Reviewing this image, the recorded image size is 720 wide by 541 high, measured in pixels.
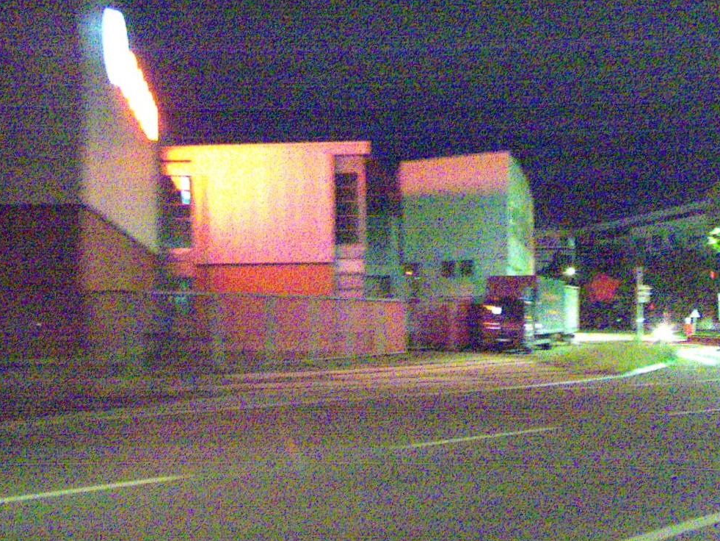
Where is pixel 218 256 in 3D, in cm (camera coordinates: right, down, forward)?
(-670, -68, 3359)

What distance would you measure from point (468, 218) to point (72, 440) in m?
41.2

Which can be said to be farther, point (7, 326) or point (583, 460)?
point (7, 326)

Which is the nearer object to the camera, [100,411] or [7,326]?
[100,411]

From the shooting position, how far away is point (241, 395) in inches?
454

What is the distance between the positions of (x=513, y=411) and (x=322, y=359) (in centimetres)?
1263

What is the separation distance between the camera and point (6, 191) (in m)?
18.1

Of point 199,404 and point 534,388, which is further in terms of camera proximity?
point 534,388

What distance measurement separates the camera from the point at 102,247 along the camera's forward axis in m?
21.3

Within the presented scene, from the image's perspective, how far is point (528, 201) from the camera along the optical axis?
63.6 metres

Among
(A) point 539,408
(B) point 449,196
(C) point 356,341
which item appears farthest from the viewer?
(B) point 449,196

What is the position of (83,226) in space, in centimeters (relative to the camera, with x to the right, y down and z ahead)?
(-752, -118, 1892)

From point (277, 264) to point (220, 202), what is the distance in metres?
3.90

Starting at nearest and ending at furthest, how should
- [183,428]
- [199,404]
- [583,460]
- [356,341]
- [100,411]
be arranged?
[583,460]
[183,428]
[100,411]
[199,404]
[356,341]

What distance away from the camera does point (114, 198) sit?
75.4ft

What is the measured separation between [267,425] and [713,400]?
8578 millimetres

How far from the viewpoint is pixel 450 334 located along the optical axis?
37.6 m

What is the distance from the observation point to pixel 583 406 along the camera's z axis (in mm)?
12038

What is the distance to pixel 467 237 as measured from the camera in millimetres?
47163

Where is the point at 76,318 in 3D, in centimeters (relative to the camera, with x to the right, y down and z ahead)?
(-750, 121, 1828)

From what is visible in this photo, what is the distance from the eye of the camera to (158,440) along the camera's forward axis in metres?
7.61

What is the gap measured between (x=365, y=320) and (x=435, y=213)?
20.4m

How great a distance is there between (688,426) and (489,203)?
37366 millimetres
